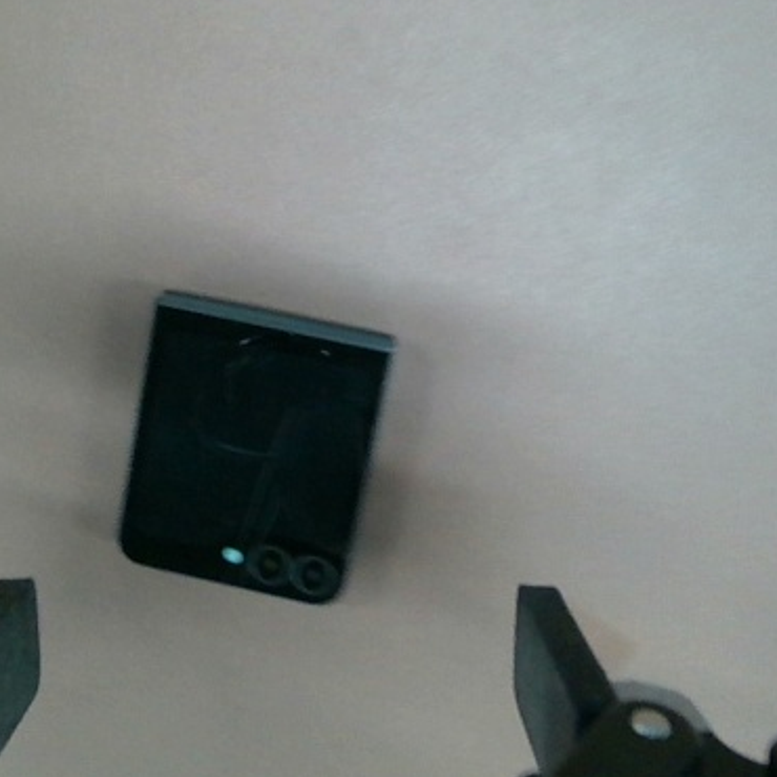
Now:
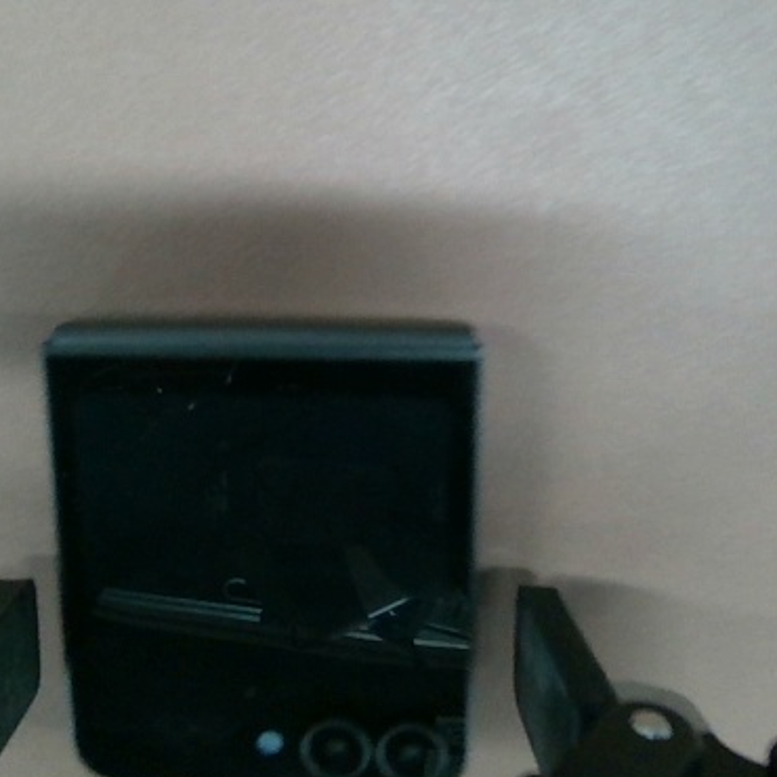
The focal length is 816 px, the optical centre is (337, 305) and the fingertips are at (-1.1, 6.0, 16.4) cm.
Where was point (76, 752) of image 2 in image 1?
[119, 542]
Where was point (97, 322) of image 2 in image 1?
[186, 293]
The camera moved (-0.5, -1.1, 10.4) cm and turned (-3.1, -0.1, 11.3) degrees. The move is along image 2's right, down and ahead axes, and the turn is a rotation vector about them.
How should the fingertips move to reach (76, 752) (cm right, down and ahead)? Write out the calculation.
In image 1: (119, 542)
Lens distortion: small
With the camera's turn undone = (119, 542) rotated by (3.1, 0.1, -11.3) degrees = (169, 532)
Shift in y = 532 - 752 = -220 px
Pixels from centre = 532 - 305 = 227 px
Depth = (focal length × move down - pixels from centre × move ahead) / shift = (816 × (-1.1) - 227 × 10.4) / (-220) = (-897.6 - 2360.8) / (-220) = -3258.4 / (-220) = 14.8 cm
Right of the camera = (x - centre x) × depth / focal length = (76 - 337) × 14.8 / 816 = -4.7 cm
Down from the camera = (y - centre y) × depth / focal length = (752 - 305) × 14.8 / 816 = 8.1 cm
Offset = (right, down, depth) - fingertips = (-4.7, 8.1, 14.8) - (-1.1, 6.0, 16.4) = (-3.6, 2.1, -1.6) cm
Between the fingers? no
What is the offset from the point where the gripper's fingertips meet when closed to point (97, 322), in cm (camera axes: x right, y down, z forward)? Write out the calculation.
In image 1: (186, 293)
Lens distortion: small
With the camera's turn undone = (186, 293) rotated by (3.1, 0.1, -11.3) degrees = (184, 279)
Shift in x = 184 - 97 = 87 px
Pixels from centre = 184 - 337 = -153 px
Depth = (focal length × move right - pixels from centre × move ahead) / shift = (816 × (-0.5) - (-153) × 10.4) / 87 = (-408 - (-1591.2)) / 87 = 1183.2 / 87 = 13.6 cm
Right of the camera = (x - centre x) × depth / focal length = (97 - 337) × 13.6 / 816 = -4.0 cm
Down from the camera = (y - centre y) × depth / focal length = (322 - 305) × 13.6 / 816 = 0.3 cm
Offset = (right, down, depth) - fingertips = (-4.0, 0.3, 13.6) - (-1.1, 6.0, 16.4) = (-2.9, -5.7, -2.8) cm
Between the fingers? no
